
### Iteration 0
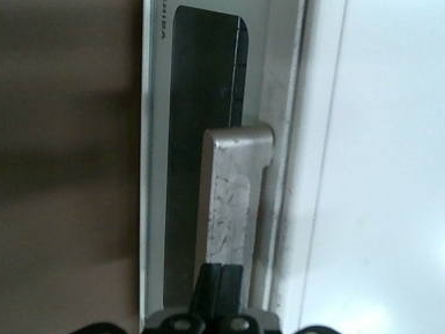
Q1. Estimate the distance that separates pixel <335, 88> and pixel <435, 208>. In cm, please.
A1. I'd say 11.0 centimetres.

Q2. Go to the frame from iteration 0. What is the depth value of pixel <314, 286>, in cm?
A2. Close to 20.4 centimetres.

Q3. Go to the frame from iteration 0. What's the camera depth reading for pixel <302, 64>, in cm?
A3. 16.1 centimetres.


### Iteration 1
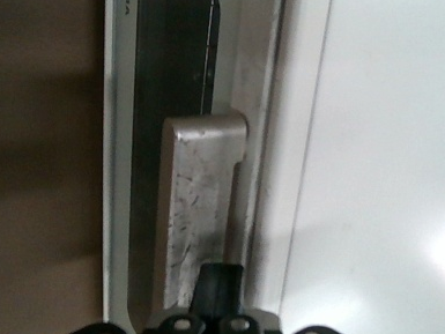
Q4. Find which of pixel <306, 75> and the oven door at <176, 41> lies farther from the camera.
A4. That would be the oven door at <176, 41>.


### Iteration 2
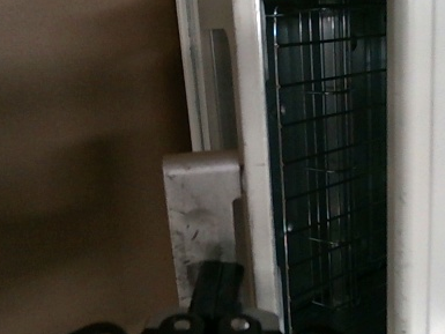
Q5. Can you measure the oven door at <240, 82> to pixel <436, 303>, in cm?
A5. Approximately 12.2 centimetres.

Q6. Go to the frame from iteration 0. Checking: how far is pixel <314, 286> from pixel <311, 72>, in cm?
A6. Approximately 9.9 centimetres.

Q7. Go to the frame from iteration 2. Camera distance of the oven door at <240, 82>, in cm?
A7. About 12.7 centimetres from the camera.

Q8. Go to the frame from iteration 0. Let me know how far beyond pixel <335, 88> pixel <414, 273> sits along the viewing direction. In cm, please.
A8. About 7.9 centimetres further away.

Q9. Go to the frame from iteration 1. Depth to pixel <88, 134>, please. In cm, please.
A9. 32.7 centimetres from the camera.

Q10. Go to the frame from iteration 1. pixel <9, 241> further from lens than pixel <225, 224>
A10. yep

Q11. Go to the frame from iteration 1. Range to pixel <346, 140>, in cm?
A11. I'd estimate 15.7 centimetres.

